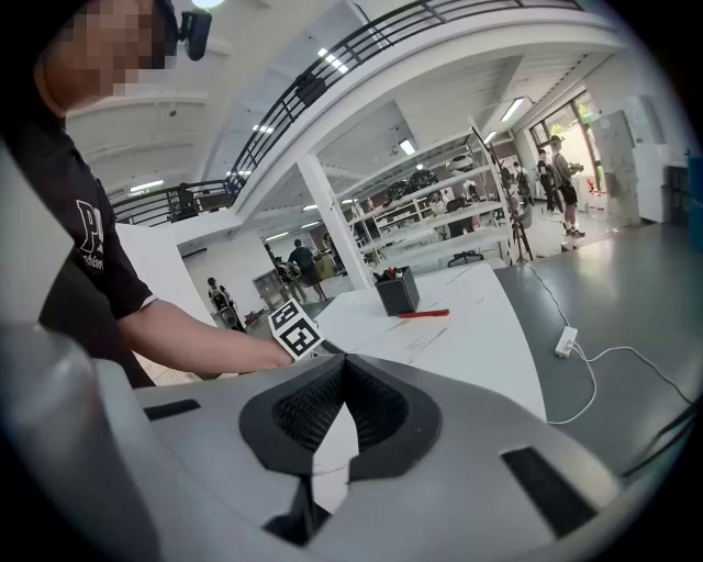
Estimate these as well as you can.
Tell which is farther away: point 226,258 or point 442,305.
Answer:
point 226,258
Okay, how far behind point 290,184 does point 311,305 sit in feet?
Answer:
2.3 ft
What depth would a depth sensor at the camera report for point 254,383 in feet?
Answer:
0.2 ft
